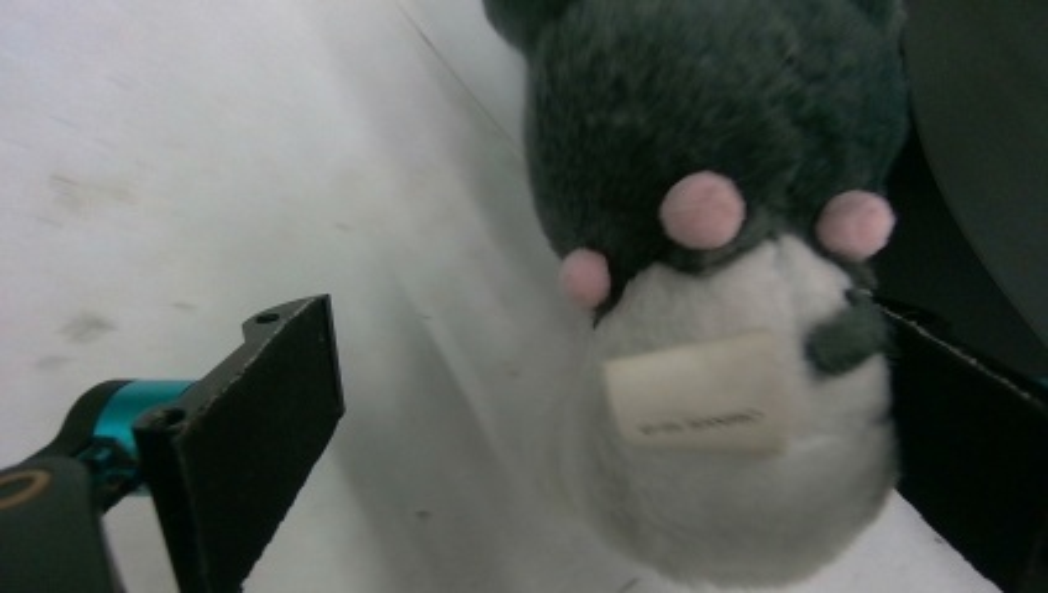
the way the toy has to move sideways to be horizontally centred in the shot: left.
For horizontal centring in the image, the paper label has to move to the left.
